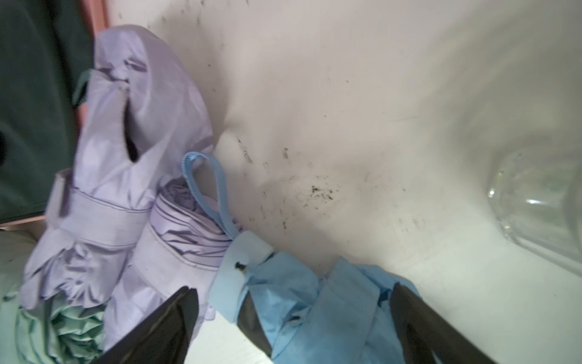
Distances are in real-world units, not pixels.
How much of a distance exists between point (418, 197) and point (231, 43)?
0.572 feet

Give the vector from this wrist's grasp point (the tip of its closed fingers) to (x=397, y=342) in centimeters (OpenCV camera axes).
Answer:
(5.2, 2.5, 0.6)

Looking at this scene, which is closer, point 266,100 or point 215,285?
point 215,285

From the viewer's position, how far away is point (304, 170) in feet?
0.494

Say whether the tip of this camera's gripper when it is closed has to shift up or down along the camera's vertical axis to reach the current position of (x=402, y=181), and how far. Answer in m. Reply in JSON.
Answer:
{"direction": "up", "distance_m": 0.050}

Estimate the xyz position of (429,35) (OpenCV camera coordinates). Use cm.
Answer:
(9.0, -8.8, 13.3)

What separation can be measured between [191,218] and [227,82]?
101mm

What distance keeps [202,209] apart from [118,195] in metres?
0.046

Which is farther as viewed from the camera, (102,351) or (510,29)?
(102,351)

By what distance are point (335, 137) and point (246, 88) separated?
78 millimetres

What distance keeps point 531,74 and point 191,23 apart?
0.240 metres

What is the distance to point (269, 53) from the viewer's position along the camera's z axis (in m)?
0.154

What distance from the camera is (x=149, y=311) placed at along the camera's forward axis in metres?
0.134

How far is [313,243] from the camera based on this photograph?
15.0 centimetres

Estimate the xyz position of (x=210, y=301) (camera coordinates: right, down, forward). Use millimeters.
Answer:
(-49, 69, 124)

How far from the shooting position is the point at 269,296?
4.28 inches

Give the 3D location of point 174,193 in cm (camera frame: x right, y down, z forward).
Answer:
(-8.0, 0.9, 14.0)

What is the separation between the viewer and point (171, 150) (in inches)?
4.90

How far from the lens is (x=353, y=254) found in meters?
0.144

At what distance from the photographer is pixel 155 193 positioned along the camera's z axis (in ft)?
0.430

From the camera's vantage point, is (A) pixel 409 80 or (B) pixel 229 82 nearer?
(A) pixel 409 80

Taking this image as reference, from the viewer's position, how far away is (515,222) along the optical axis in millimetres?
124

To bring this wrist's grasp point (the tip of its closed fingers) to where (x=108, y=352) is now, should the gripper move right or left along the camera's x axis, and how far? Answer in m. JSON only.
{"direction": "left", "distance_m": 0.056}

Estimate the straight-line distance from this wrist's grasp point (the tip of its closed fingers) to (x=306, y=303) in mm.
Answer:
20

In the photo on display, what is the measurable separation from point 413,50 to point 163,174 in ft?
0.583
